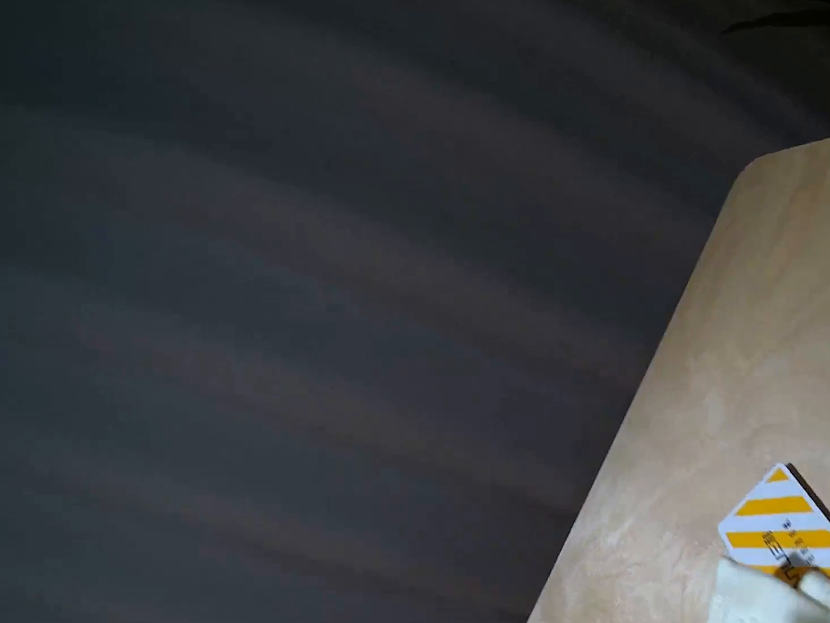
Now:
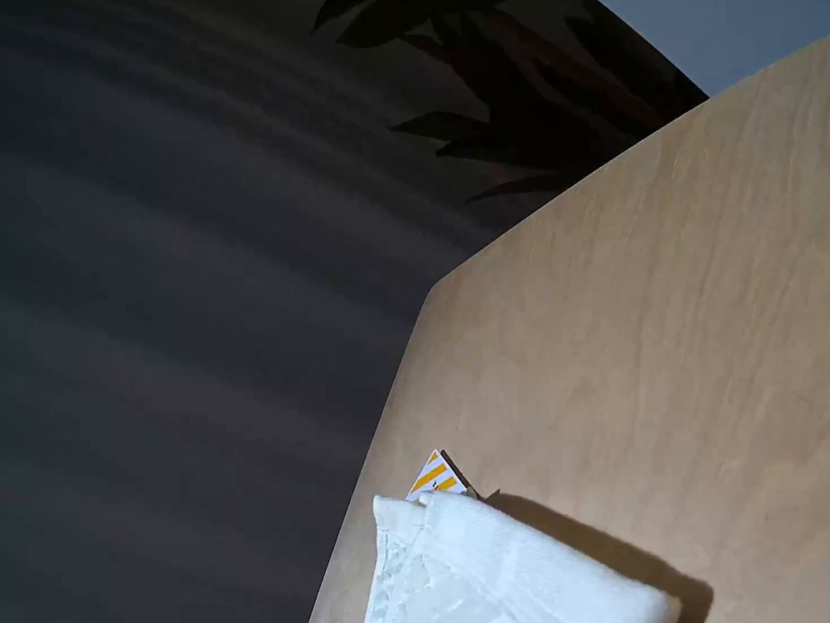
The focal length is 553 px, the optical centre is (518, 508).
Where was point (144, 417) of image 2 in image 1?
[342, 286]
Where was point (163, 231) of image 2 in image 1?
[360, 68]
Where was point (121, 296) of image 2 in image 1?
[315, 147]
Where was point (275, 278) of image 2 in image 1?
[488, 123]
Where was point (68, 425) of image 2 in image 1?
[262, 293]
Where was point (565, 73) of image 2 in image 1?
out of view
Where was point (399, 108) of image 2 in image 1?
out of view
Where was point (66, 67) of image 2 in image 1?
out of view
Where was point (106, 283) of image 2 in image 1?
[297, 132]
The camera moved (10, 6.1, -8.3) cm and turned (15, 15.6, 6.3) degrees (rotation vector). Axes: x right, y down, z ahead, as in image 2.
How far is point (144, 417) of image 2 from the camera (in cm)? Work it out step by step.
Match in image 1: (342, 286)
Lens distortion: too large to triangulate
Depth ≈ 78.1 cm
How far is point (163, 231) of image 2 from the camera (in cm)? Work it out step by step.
Match in image 1: (360, 68)
Lens distortion: too large to triangulate
Depth ≈ 75.9 cm
